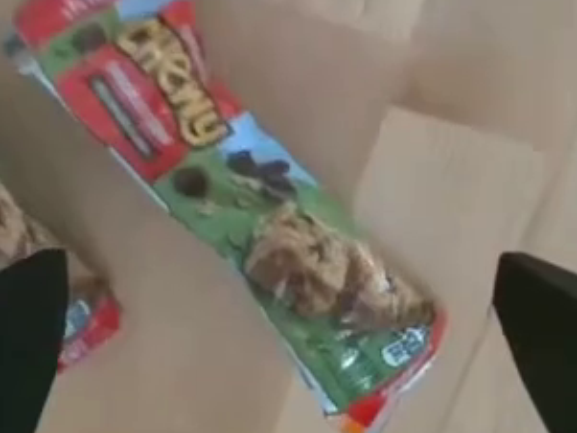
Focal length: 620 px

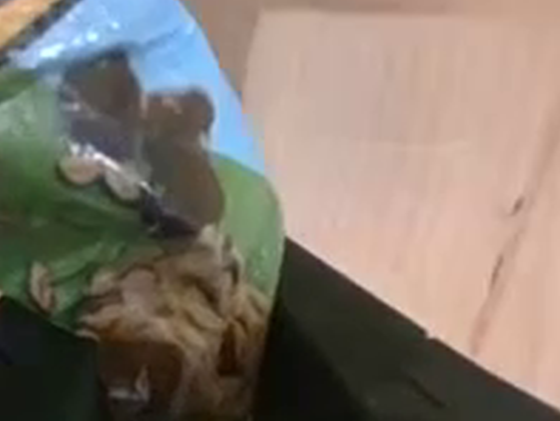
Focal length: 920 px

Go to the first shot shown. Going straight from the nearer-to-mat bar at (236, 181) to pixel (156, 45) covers 3.4 cm.
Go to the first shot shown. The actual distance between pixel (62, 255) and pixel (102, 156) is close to 5.3 cm.
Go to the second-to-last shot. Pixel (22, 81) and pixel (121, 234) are 4.6 cm apart.
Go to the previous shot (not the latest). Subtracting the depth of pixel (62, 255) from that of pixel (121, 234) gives 5.5 cm.
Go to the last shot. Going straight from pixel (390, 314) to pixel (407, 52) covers 6.1 cm.
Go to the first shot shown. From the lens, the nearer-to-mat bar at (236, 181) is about 13.2 cm away.
